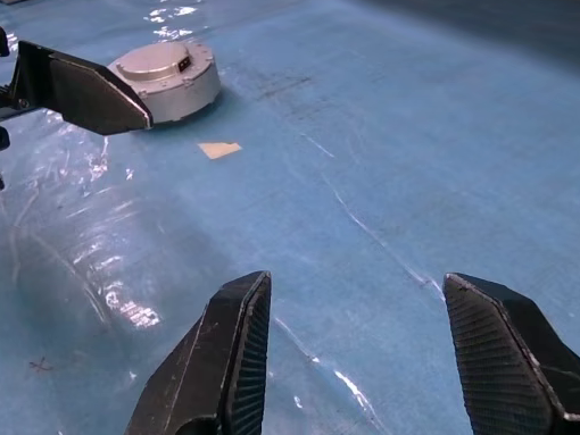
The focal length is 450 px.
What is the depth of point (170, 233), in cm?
26.9
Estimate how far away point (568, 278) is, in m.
0.214
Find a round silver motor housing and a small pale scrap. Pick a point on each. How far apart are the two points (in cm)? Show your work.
Round silver motor housing: at (163, 80), depth: about 34.6 cm
Small pale scrap: at (218, 149), depth: about 32.8 cm
Offset in the image plane: about 7.4 cm
Depth offset = 34.6 - 32.8 = 1.8 cm
Distance = sqrt(offset in the image plane^2 + depth offset^2) = sqrt(7.4^2 + 1.8^2) = 7.6 cm
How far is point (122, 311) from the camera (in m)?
0.230
